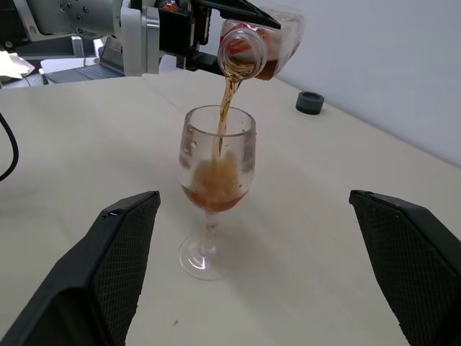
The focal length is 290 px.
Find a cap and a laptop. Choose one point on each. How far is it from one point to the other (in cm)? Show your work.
Cap: at (310, 104), depth ≈ 66.5 cm
Laptop: at (109, 68), depth ≈ 111.7 cm
Difference across the image ≈ 70.4 cm
Depth difference = 111.7 - 66.5 = 45.2 cm
Total distance = sqrt(difference across the image^2 + depth difference^2) = sqrt(70.4^2 + 45.2^2) = 83.7 cm
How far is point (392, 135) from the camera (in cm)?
63.6
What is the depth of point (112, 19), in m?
0.249
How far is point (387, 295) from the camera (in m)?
0.081
